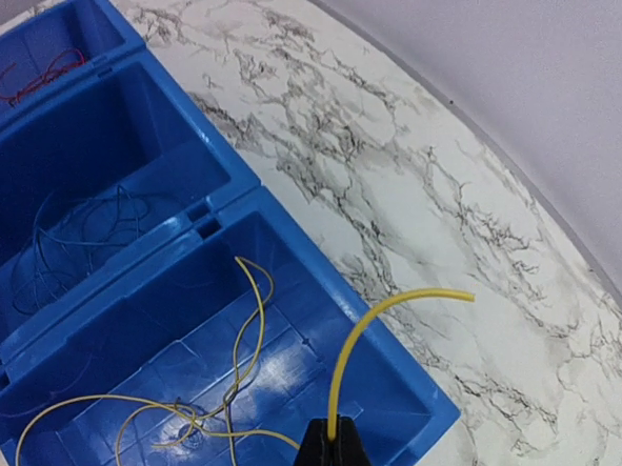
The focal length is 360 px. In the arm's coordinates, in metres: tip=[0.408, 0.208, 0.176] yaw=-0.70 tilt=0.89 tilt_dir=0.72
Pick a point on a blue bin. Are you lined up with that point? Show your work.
Blue bin: pixel (116, 157)
Going straight down, the gripper lands at: (332, 433)
Offset right in the picture ≈ -0.158 m
Offset up in the picture ≈ 0.190 m
Picture right, in the arm's axes = (cos(yaw), sin(yaw)) = (cos(-0.70), sin(-0.70)) = (0.765, -0.644)
Picture up, in the arm's axes = (-sin(yaw), cos(yaw)) = (0.644, 0.765)
Move = offset right · picture right + offset up · picture up = -0.158 · (0.765, -0.644) + 0.190 · (0.644, 0.765) = (0.001, 0.247) m
Target = tip + move = (0.408, 0.208) + (0.001, 0.247) = (0.409, 0.455) m
Length of the move = √(0.001² + 0.247²) = 0.247 m
Lined up (within 0.02 m)? 0.247 ≥ 0.02, so no
